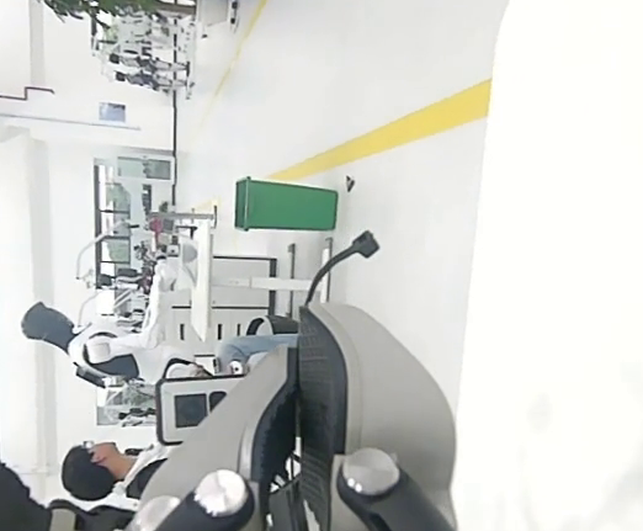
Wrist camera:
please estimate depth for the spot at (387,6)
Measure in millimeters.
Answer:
2317 mm
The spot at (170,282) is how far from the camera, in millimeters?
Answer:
2951 mm
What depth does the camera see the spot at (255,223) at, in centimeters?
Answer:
256.9 cm
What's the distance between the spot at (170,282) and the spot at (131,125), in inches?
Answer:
189.9 in
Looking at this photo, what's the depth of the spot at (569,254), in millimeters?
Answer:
347 mm
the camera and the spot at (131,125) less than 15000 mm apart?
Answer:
yep
